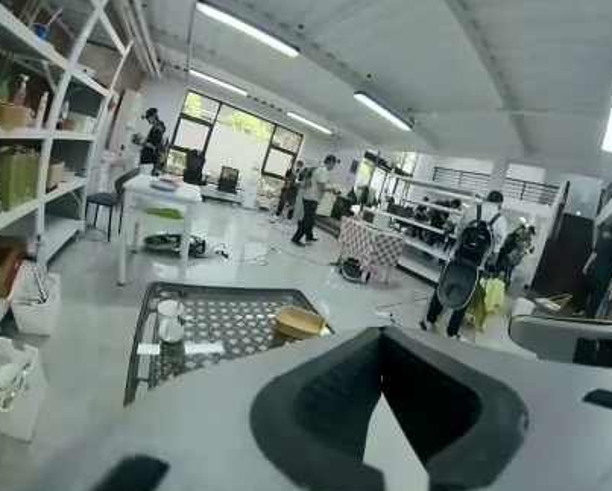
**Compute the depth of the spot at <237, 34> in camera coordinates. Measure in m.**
2.63 metres.

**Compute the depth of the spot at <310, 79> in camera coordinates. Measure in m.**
3.43 metres.

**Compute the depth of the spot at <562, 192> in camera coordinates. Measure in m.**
3.18 metres.

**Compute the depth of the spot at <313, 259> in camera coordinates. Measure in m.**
3.73 metres.

